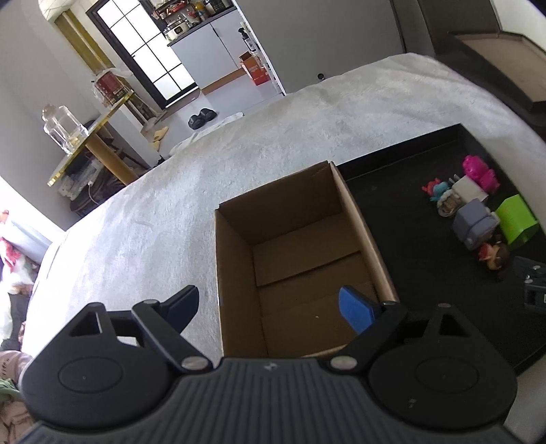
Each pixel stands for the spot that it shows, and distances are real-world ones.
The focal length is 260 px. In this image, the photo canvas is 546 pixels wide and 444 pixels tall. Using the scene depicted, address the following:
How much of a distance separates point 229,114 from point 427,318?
6.472ft

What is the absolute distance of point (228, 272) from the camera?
10.56 inches

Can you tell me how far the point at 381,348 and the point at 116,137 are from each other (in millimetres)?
1810

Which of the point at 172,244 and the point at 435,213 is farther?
the point at 172,244

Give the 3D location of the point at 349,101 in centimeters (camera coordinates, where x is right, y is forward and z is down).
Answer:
(18.1, 49.9, -28.3)

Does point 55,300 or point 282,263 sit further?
point 55,300

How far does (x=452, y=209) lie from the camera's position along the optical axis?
25.3 cm

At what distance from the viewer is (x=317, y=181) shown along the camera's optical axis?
290 mm

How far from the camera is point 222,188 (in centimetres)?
51.3

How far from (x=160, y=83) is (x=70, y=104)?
5.689 ft

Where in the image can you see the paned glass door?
(150, 58)

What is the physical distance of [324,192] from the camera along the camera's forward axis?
305 mm

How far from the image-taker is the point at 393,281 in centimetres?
26.1

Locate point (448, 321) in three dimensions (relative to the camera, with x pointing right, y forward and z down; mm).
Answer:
(69, 74, 36)

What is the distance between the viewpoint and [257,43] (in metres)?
1.20

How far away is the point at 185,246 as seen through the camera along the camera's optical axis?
1.479 ft

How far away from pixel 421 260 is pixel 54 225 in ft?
5.82

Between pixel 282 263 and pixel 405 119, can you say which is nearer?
pixel 282 263

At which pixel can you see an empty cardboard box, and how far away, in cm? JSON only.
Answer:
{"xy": [293, 253], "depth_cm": 33.0}

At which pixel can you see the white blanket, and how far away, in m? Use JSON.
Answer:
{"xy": [307, 130], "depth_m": 0.506}
